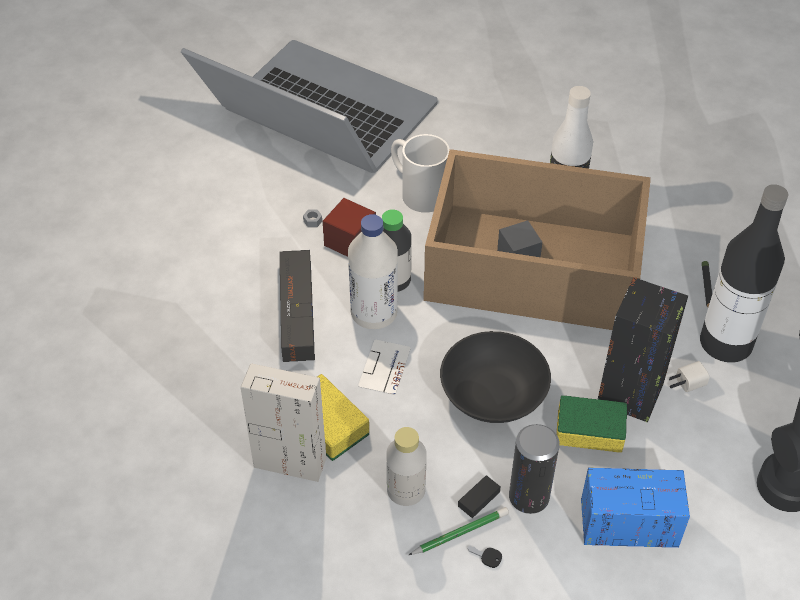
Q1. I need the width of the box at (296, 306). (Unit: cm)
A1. Approximately 5 cm

